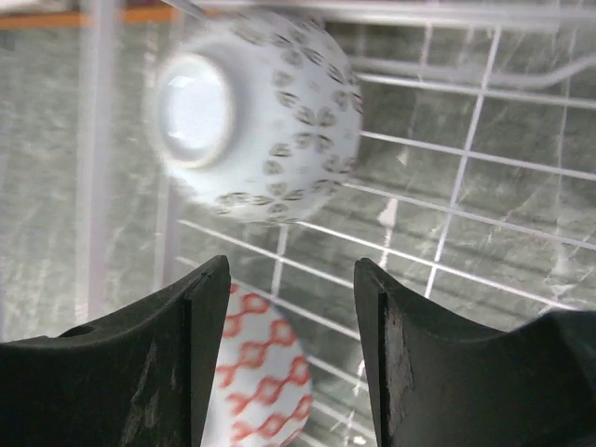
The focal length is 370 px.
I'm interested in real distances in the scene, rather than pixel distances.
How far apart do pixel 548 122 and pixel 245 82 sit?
15.0cm

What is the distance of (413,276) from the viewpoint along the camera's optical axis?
0.225 metres

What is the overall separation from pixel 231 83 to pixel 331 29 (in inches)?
4.39

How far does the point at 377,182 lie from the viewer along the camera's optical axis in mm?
228

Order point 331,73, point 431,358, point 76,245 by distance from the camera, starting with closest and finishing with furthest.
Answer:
point 431,358 → point 331,73 → point 76,245

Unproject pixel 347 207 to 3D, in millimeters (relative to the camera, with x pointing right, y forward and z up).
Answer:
(28, 240, 9)

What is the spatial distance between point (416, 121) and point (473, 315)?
0.382 ft

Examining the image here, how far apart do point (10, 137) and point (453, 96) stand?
48.8 centimetres

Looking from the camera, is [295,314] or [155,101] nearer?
[155,101]

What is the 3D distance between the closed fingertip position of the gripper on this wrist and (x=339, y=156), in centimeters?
5.7

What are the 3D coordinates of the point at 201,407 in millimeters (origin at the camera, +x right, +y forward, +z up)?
(-31, 110, -57)

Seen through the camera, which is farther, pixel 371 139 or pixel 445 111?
pixel 371 139

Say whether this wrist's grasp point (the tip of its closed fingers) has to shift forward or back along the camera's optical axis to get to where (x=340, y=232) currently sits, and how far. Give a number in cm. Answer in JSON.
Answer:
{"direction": "forward", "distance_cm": 9.5}

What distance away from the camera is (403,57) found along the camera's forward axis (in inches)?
8.28

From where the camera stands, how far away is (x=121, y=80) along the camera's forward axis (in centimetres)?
32.5

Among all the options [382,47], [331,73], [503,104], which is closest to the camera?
[331,73]

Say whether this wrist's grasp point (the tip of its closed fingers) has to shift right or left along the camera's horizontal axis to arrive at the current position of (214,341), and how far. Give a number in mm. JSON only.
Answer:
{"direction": "left", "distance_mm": 28}

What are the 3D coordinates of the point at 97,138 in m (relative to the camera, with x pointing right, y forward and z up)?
(-0.107, 0.187, 0.042)

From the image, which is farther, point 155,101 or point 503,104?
point 503,104

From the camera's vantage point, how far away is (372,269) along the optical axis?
12.4 centimetres

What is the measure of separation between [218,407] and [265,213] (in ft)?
0.341

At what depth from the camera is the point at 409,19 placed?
0.539 ft

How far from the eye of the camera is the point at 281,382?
20.0cm

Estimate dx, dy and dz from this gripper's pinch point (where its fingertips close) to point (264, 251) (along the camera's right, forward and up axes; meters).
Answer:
(-0.028, 0.127, -0.007)

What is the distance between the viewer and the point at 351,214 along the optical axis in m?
0.239

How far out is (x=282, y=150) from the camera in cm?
15.8

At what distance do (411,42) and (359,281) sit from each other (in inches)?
5.90
